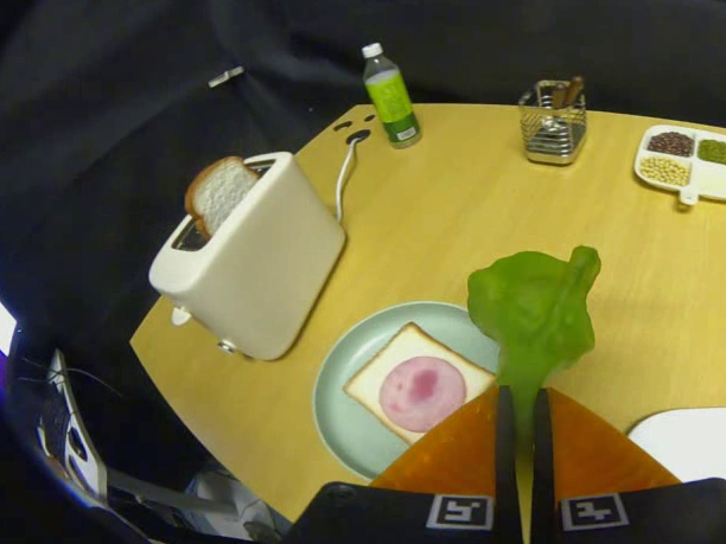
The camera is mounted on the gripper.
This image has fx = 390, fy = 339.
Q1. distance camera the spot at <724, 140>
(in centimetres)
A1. 32.5 cm.

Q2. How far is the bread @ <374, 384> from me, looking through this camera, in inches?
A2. The camera is 13.6 in from the bread @ <374, 384>.

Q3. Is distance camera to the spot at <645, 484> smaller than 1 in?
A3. No.

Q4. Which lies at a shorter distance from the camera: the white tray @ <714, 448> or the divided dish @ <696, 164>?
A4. The white tray.

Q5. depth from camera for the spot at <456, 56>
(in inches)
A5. It's 24.8 in away.

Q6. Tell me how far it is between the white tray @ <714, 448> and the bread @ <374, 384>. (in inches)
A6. Straight line: 11.4 in.

